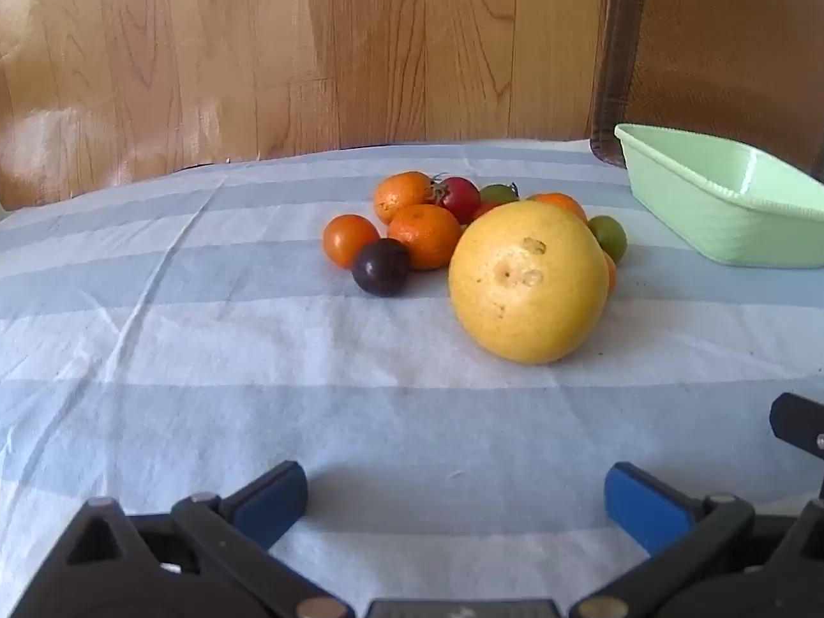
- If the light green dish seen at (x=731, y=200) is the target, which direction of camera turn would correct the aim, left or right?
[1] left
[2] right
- 2
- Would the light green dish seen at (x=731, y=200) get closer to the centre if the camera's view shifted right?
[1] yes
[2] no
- 1
